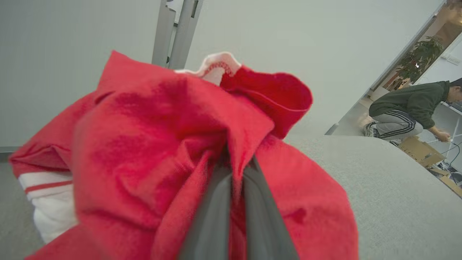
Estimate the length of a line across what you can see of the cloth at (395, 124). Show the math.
Physical size ≈ 26.6 cm
Opposite edges: (392, 110), (399, 138)
Size in the image = √((399 − 392)² + (138 − 110)²) = 29 px
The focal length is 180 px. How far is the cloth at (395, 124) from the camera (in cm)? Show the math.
Depth = focal length × physical size ÷ size in the image = 180 × 26.6 ÷ 29 = 165.1 cm
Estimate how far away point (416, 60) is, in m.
3.185
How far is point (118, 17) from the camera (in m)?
0.333
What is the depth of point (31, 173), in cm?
11.8
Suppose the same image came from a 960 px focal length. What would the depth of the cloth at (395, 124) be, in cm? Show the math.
Depth = focal length × physical size ÷ size in the image = 960 × 26.6 ÷ 29 = 880.6 cm
